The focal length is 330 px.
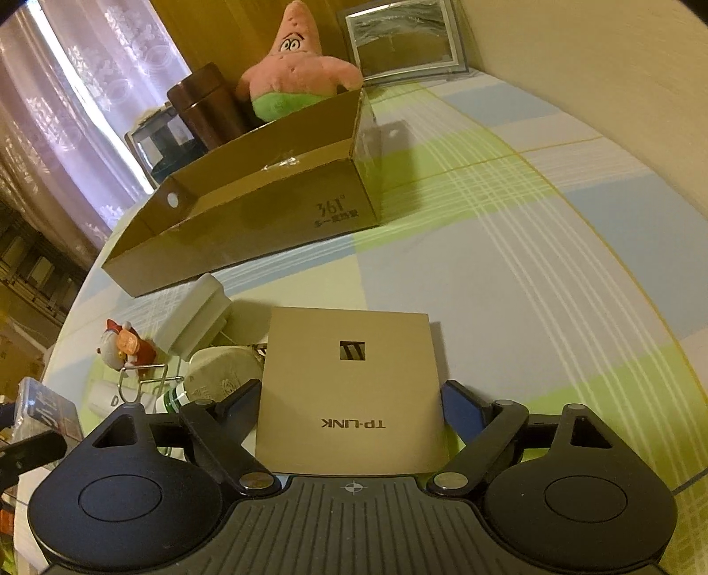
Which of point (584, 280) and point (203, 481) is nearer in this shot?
point (203, 481)

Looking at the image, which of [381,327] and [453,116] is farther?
[453,116]

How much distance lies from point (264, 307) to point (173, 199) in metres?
0.336

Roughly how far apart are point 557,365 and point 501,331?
38 millimetres

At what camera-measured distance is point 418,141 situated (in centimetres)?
33.4

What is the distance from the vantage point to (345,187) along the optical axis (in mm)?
235

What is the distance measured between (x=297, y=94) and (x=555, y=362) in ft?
1.702

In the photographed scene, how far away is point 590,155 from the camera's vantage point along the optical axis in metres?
0.227

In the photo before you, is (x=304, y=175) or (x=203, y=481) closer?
(x=203, y=481)

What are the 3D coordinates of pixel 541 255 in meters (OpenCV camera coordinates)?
(0.121, -0.032, 0.188)

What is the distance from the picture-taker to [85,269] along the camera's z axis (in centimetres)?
169.4

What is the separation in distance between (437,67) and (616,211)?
427mm

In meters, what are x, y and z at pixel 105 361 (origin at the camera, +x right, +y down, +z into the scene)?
(-0.241, 0.054, 0.252)

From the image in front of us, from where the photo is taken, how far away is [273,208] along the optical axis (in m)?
0.252

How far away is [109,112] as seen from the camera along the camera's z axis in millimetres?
1052

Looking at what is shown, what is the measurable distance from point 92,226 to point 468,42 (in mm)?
2041

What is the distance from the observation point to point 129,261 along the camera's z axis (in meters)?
0.306

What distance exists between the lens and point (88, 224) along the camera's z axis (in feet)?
4.750

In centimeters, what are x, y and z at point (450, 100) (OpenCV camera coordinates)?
(13.6, -28.9, 38.7)

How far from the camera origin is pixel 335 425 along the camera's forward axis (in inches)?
4.93

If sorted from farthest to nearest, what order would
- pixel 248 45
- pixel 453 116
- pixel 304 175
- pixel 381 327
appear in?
1. pixel 248 45
2. pixel 453 116
3. pixel 304 175
4. pixel 381 327

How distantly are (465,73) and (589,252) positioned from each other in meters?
0.443

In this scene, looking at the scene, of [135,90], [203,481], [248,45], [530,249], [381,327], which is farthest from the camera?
[135,90]
